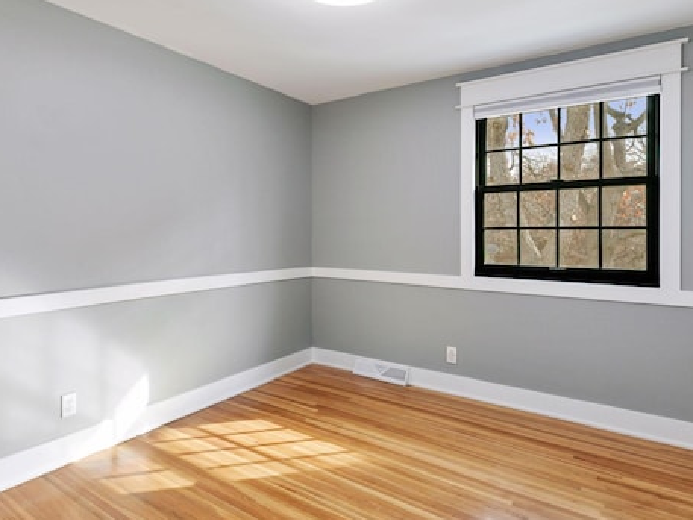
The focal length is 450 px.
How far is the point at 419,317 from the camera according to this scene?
3789 mm

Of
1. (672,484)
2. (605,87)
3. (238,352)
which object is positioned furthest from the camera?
(238,352)

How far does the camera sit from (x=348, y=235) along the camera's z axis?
4122 mm

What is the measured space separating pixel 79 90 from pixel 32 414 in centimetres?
179

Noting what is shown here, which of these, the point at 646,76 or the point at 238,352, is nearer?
the point at 646,76

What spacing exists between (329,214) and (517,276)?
171 cm

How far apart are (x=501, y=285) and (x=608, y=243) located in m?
0.73

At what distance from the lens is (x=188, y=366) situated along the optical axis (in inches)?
123

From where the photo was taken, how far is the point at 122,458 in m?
2.48

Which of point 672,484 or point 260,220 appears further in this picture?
point 260,220

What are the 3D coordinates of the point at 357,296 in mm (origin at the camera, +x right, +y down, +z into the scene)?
(81, 328, 4112)

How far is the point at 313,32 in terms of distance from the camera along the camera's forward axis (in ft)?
8.86

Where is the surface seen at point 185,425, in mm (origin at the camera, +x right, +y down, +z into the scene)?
(-1087, 1108, 2942)

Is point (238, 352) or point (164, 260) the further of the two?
point (238, 352)

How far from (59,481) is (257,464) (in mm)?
1018

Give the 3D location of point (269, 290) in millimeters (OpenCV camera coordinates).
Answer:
(-687, 262, 3855)

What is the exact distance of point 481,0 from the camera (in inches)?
94.6

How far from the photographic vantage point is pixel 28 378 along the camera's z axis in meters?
2.20

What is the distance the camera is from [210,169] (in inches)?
127

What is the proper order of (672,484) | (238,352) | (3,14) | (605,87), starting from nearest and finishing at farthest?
1. (3,14)
2. (672,484)
3. (605,87)
4. (238,352)

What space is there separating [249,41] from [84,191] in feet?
4.59

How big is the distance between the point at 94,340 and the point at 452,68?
122 inches

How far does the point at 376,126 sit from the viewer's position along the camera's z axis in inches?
154
